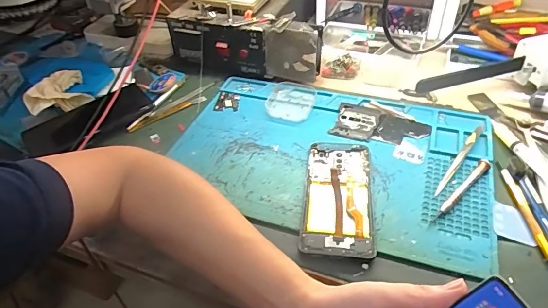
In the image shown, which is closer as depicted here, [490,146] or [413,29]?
[490,146]

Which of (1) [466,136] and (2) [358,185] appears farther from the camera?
(1) [466,136]

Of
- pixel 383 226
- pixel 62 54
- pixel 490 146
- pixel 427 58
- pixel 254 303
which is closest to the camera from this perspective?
pixel 254 303

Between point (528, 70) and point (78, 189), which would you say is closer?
point (78, 189)

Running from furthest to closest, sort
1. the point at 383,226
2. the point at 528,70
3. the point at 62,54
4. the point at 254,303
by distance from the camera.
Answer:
the point at 62,54, the point at 528,70, the point at 383,226, the point at 254,303

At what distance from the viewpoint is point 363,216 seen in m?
0.388

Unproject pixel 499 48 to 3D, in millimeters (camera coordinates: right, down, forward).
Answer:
(364, -170, 620)

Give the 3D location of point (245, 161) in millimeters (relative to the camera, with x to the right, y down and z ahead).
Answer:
(-35, 9, 470)

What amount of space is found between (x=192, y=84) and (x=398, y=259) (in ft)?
1.331

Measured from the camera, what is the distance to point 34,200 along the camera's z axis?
298 millimetres

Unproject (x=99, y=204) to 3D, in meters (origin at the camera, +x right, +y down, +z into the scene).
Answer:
(-0.157, 0.046, 0.346)

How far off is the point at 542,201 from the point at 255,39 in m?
0.407

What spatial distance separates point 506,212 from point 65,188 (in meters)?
0.423

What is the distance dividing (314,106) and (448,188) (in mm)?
209

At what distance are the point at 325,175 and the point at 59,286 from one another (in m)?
1.057

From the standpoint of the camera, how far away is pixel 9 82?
61.3cm

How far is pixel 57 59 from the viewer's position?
2.203 ft

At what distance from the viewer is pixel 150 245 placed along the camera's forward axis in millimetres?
546

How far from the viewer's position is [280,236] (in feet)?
1.285

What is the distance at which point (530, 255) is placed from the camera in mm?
358

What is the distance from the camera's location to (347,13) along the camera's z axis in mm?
752

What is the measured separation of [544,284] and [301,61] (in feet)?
1.320

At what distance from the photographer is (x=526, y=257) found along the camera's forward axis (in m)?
0.357
